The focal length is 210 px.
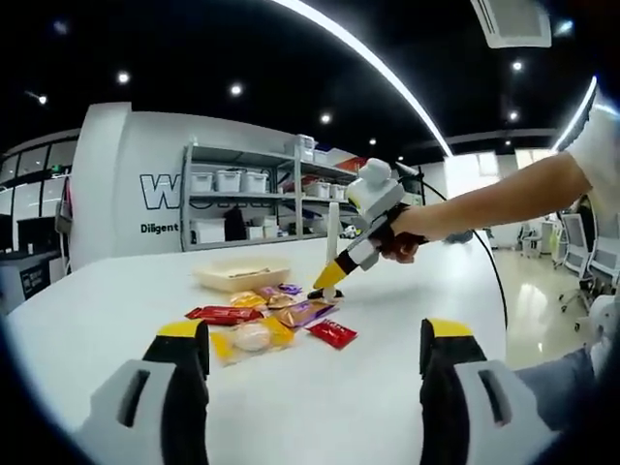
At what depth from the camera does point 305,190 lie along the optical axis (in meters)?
3.044

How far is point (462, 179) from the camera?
3.952 metres

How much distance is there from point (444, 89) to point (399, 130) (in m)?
1.678

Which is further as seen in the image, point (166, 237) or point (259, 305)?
point (166, 237)

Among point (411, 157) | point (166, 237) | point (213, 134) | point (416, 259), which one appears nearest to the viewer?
point (416, 259)

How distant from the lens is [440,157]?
14.278 ft

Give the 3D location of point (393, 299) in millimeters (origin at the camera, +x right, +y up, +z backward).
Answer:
(116, -98, -272)

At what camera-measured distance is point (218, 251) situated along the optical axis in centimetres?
98.0

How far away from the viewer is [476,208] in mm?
231

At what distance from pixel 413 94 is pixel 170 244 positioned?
3.712 meters

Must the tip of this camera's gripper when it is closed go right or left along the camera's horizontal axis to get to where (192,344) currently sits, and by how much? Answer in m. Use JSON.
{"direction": "left", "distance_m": 0.054}

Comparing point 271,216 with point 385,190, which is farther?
point 271,216

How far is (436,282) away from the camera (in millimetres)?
317

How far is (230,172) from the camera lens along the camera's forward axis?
215.1 centimetres

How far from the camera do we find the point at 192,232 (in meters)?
2.123

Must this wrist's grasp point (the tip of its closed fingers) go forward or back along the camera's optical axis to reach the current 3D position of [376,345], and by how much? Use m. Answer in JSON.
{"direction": "forward", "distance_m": 0.039}

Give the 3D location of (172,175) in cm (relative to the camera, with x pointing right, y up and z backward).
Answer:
(-185.3, 74.5, -214.7)

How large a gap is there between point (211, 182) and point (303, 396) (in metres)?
2.475

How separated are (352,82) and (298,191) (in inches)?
72.16

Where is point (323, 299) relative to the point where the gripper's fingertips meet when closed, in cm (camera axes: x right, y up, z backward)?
(1.5, -4.3, -15.1)

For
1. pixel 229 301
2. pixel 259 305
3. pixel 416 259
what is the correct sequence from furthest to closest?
1. pixel 416 259
2. pixel 229 301
3. pixel 259 305

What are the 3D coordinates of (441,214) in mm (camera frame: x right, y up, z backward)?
(185, 26, -256)

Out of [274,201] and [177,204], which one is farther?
[274,201]

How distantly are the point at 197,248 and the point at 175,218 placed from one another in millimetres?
682

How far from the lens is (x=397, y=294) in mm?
288

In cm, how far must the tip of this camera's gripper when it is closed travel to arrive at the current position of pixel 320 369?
5.9

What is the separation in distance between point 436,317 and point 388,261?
14.49 inches
